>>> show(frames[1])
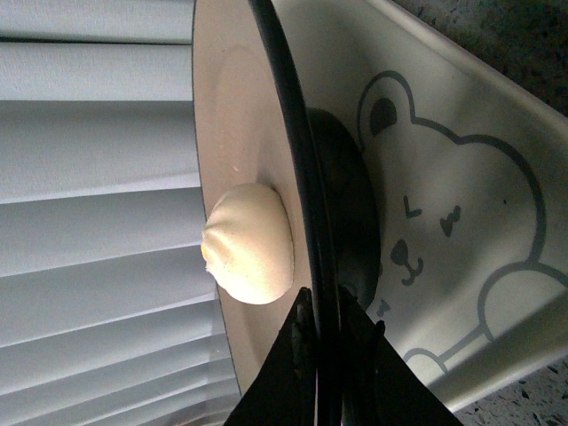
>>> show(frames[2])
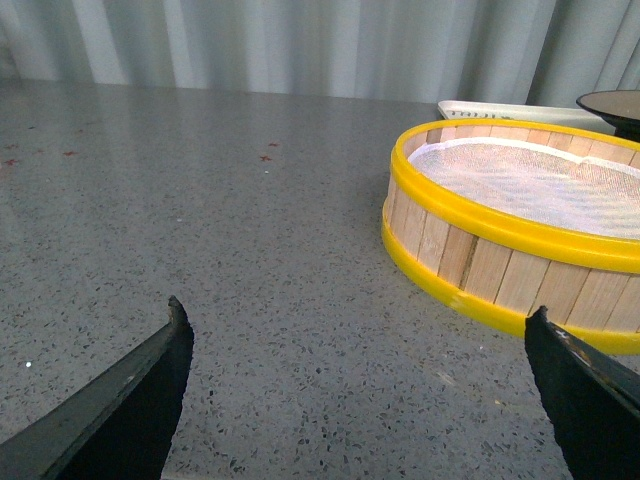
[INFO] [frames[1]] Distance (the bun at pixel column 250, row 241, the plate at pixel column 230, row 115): 3.3 inches
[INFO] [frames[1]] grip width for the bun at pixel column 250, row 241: 1.7 inches
